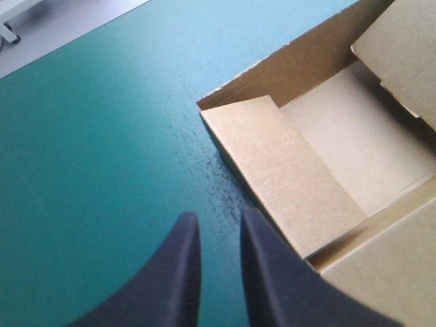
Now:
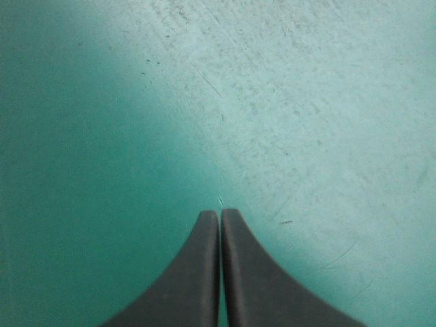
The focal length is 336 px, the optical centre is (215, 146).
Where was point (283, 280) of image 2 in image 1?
on the gripper
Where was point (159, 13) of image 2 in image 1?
[214, 211]
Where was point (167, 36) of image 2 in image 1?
[220, 233]
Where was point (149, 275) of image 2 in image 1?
out of view
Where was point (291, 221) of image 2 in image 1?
out of view
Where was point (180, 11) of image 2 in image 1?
[230, 212]
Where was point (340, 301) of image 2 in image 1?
out of view
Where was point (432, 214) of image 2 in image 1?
out of view
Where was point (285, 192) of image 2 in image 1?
out of view
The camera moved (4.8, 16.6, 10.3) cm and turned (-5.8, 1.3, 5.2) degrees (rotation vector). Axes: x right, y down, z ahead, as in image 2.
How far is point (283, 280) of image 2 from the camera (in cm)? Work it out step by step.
Same point in image 1: it moves with the camera, so can't triangulate
Estimated depth ≈ 7.4 cm
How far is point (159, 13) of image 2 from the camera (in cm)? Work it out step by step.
Same point in image 1: (214, 211)
Lens distortion: small
Corrected for the turn = (214, 211) rotated by (5.8, -1.3, -5.2) degrees = (211, 176)
Shift in y = 176 - 13 = 163 px
Pixels from centre = 176 - 146 = 30 px
Depth = (focal length · move down - pixels from centre · move ahead) / shift = (336 · 16.6 - 30 · 10.3) / 163 = (5577.6 - 309) / 163 = 5268.6 / 163 = 32.3 cm
